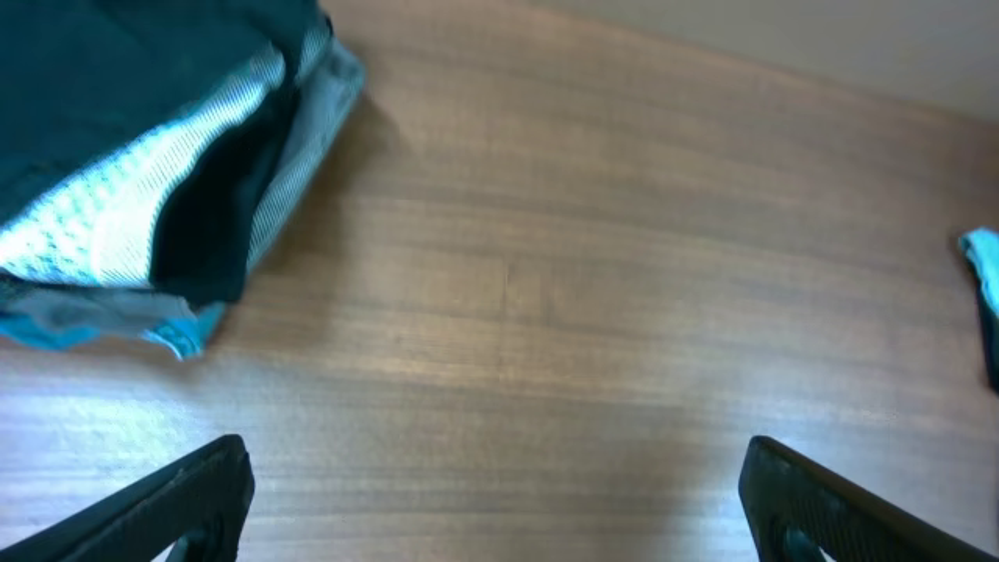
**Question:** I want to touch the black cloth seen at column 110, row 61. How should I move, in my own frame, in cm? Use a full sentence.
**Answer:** The fingertips need to go 20.2 centimeters left, 6.1 centimeters up and 21.2 centimeters forward.

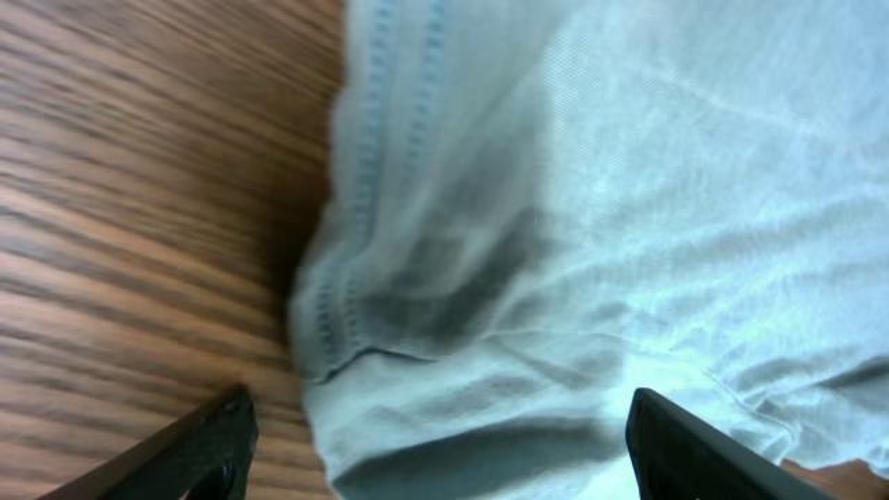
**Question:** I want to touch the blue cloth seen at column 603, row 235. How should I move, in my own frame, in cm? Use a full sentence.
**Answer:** The fingertips need to go 4.2 centimeters right, 2.4 centimeters up and 3.8 centimeters forward.

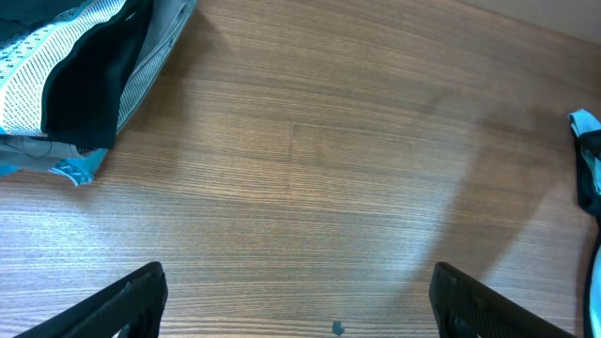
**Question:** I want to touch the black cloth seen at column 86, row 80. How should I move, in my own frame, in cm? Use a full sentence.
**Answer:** The fingertips need to go 14.8 centimeters left, 3.6 centimeters up and 14.5 centimeters forward.

